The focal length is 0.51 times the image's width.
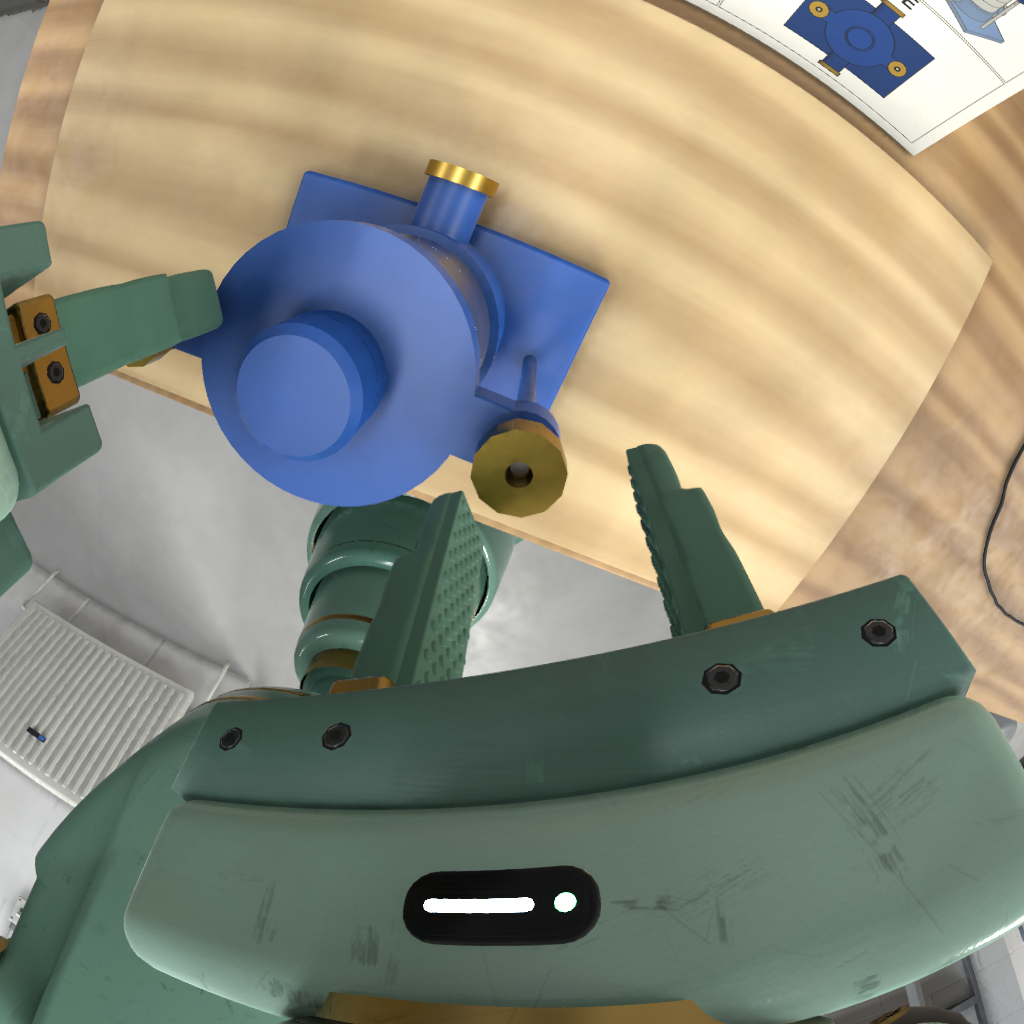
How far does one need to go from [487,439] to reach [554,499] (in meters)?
0.028

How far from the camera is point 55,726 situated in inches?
44.67

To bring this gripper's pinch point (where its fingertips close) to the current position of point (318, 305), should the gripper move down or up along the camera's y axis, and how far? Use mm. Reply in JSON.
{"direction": "up", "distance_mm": 64}

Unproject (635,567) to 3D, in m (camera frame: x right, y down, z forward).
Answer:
(0.090, 0.041, 0.375)

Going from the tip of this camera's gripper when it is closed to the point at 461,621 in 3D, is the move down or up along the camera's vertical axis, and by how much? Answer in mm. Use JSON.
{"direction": "down", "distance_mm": 30}

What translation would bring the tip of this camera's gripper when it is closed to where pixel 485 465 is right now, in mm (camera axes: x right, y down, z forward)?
(-20, -10, 7)

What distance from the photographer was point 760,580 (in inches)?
14.82

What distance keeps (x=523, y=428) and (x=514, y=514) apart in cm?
2.9

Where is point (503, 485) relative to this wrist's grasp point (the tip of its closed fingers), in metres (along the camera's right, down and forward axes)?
(-0.014, -0.004, 0.011)

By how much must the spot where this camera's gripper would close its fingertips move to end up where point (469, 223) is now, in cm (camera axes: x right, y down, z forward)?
(-3.2, -13.9, 8.1)

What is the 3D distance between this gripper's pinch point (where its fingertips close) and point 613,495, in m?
0.204

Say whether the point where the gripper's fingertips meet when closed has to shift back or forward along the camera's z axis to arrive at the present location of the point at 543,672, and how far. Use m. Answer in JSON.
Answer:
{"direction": "back", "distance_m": 0.087}

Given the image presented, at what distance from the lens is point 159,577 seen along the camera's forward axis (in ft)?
5.109

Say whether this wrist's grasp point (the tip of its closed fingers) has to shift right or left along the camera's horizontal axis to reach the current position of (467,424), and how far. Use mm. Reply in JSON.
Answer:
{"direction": "left", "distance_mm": 26}

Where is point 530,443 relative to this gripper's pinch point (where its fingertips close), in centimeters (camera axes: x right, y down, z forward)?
(-0.6, -1.6, 0.3)

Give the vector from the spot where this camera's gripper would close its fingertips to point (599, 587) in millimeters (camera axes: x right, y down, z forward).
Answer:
(234, 216, 1302)

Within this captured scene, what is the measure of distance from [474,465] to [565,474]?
1.10 inches

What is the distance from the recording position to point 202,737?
0.231ft

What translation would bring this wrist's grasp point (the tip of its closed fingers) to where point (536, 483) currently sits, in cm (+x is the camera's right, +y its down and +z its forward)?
(-0.4, -0.5, 1.0)

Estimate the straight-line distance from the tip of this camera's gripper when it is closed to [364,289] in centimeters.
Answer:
8.9
